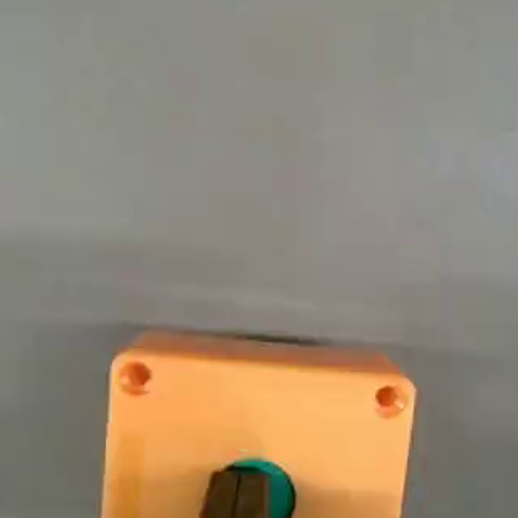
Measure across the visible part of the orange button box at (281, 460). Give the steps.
Real size ≈ 8.4 cm
Edges: (104, 449), (408, 469)
Apparent size = √((408 - 104)² + (469 - 449)²) = 305 px
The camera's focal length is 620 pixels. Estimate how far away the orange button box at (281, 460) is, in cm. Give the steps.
Depth = focal length × real size / apparent size = 620 × 8.4 / 305 = 17.1 cm
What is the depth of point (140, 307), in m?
0.234
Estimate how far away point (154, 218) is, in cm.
23.0
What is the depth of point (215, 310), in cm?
23.4
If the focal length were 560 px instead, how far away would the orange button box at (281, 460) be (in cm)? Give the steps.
Depth = focal length × real size / apparent size = 560 × 8.4 / 305 = 15.4 cm
